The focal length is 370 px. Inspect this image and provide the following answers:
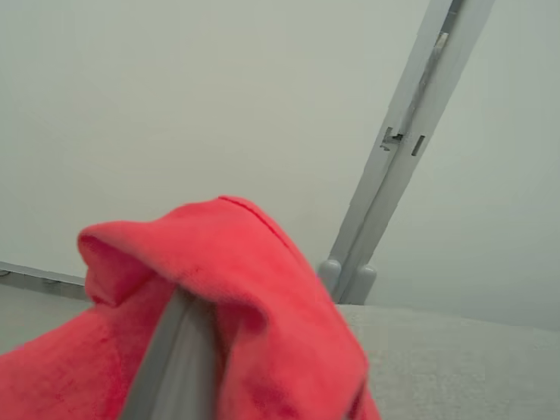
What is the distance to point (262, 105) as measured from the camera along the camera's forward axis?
0.57 meters

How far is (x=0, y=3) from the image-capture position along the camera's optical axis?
0.45m

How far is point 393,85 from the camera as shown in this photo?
585 millimetres

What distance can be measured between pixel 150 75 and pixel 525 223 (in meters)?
0.69

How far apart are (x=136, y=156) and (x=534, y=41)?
0.62 metres

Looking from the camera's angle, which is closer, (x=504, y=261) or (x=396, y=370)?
(x=396, y=370)

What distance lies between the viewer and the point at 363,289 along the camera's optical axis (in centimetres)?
75.1

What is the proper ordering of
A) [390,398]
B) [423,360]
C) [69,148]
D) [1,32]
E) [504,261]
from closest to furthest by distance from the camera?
[390,398]
[423,360]
[1,32]
[69,148]
[504,261]

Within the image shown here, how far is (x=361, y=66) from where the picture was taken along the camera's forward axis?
564 millimetres

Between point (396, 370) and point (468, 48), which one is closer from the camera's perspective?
point (396, 370)

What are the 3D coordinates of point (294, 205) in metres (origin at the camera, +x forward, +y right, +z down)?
(0.663, 0.024, -0.007)

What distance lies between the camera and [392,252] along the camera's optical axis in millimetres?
732

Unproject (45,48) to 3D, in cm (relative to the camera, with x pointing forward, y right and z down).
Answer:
(48.5, -34.5, -23.8)

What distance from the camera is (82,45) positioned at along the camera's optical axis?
1.610 feet

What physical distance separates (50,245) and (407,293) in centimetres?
69.5

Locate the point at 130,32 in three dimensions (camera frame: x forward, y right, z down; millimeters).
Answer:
(493, -212, -255)

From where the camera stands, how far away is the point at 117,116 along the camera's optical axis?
55.0 centimetres

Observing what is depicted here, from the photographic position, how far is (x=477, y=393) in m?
0.36

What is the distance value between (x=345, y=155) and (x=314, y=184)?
6.8cm

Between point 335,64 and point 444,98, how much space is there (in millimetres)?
181

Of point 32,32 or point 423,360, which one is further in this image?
point 32,32

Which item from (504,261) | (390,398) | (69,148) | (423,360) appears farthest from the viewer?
(504,261)

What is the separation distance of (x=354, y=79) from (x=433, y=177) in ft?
0.72
